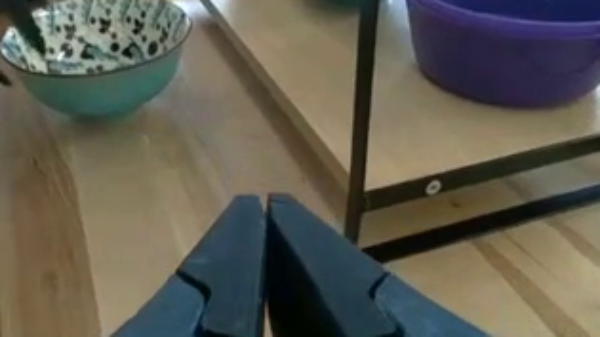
1. Give me the range from the camera to the spot at pixel (273, 313).
[1] 9 centimetres [2] 5 centimetres
1
2. What depth does the camera see the spot at pixel (509, 151) at?
[1] 45 centimetres [2] 20 centimetres [3] 30 centimetres [4] 68 centimetres
3
3. I'd like to know which is nearer the camera: the spot at pixel (155, 185) or the spot at pixel (580, 27).
[1] the spot at pixel (155, 185) [2] the spot at pixel (580, 27)
2
4. depth from camera for the spot at pixel (507, 313)
[1] 50 centimetres [2] 28 centimetres [3] 9 centimetres [4] 16 centimetres
2
5. distance from camera to the spot at pixel (547, 59)?
[1] 18 centimetres [2] 30 centimetres [3] 50 centimetres [4] 11 centimetres
2
6. How far is the spot at pixel (27, 27) from where the picture was taken?
[1] 35 centimetres [2] 21 centimetres
1
7. Determine the distance from the spot at pixel (273, 313) to the spot at pixel (155, 185).
[1] 100 centimetres [2] 51 centimetres [3] 26 centimetres
3
